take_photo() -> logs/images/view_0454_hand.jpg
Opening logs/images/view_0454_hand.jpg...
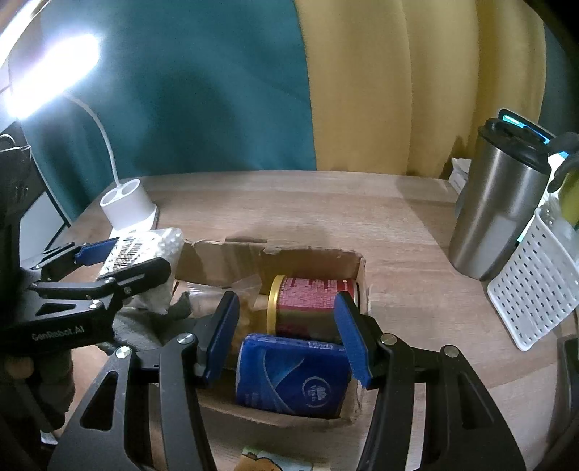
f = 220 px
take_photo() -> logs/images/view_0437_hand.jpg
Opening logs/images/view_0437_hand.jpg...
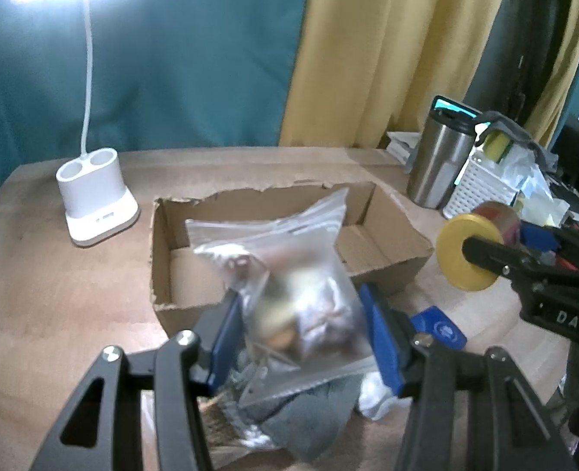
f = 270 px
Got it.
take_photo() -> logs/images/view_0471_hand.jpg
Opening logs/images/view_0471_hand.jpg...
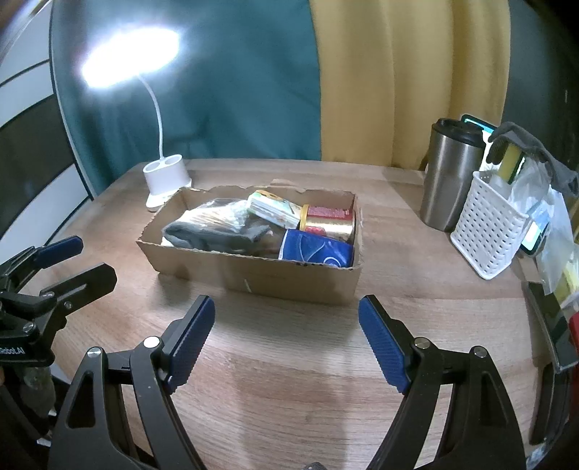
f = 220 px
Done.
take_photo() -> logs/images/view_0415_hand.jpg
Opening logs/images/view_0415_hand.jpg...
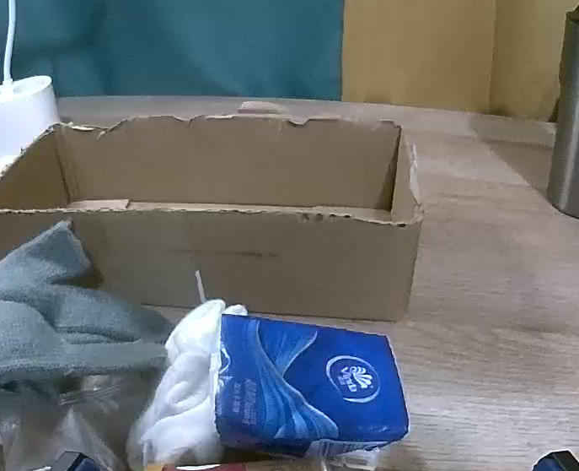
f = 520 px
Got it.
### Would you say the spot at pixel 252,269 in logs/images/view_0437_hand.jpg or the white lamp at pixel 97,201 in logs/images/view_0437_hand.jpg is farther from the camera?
the white lamp at pixel 97,201 in logs/images/view_0437_hand.jpg

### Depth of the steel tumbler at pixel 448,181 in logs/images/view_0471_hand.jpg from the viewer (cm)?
about 24.6 cm

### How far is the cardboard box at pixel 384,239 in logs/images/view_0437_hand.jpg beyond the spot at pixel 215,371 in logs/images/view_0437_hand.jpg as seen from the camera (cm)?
about 24.7 cm

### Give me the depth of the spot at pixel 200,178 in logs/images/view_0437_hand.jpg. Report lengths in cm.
about 39.1 cm

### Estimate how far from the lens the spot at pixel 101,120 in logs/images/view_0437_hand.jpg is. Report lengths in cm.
about 35.6 cm

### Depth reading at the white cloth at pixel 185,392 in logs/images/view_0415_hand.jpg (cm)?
about 19.4 cm

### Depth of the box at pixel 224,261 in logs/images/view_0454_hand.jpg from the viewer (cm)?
about 19.5 cm

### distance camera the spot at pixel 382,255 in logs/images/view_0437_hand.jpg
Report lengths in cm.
about 31.5 cm

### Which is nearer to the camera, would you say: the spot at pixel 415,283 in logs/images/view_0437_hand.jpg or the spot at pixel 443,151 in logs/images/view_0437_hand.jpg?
the spot at pixel 415,283 in logs/images/view_0437_hand.jpg

